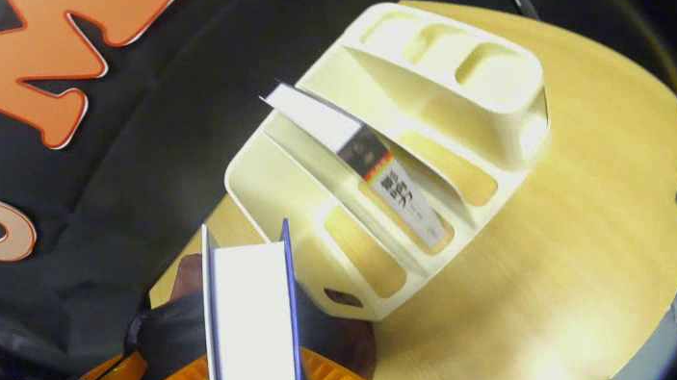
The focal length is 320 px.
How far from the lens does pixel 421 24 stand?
32.2 cm

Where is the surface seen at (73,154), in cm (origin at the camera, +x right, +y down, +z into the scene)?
(-42.0, -8.2, 36.9)

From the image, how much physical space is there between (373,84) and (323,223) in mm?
250

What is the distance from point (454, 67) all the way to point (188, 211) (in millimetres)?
604

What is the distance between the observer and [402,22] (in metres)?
0.342

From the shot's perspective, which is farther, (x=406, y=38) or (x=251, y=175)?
(x=251, y=175)

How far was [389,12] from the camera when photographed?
34.3 centimetres

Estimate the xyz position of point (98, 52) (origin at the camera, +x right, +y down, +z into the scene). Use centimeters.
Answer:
(-31.4, -24.3, 30.5)

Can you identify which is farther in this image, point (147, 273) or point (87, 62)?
point (147, 273)

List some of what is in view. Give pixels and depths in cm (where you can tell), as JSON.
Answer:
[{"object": "bookshelf", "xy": [446, 74], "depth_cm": 30.2}, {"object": "table", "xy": [552, 291]}, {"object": "book", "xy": [253, 367], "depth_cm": 10.2}]

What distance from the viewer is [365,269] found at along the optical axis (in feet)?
1.369

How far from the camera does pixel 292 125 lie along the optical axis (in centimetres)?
38.6

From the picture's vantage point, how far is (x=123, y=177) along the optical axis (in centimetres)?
46.6

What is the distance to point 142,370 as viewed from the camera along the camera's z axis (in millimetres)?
215

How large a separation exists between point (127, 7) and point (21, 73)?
18.9cm

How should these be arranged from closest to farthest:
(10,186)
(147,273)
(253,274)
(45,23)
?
(253,274), (45,23), (10,186), (147,273)

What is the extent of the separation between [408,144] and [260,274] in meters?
0.404

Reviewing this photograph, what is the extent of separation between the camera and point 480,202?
377 millimetres
